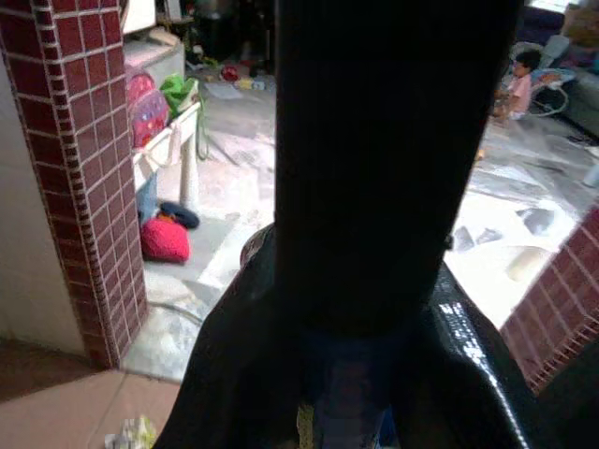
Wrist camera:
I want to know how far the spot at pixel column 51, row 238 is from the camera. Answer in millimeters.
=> 655
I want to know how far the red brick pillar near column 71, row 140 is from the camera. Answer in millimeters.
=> 543
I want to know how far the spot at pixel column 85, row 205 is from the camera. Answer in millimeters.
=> 611
